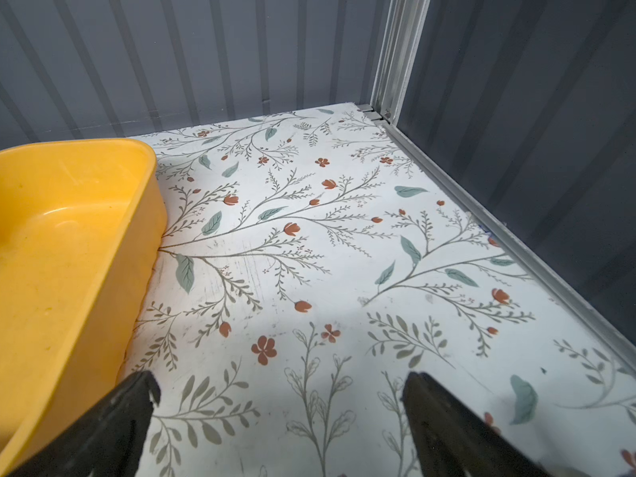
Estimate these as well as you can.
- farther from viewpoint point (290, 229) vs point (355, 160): point (355, 160)
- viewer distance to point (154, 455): 13 cm
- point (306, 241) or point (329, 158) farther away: point (329, 158)
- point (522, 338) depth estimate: 20 cm
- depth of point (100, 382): 13 cm
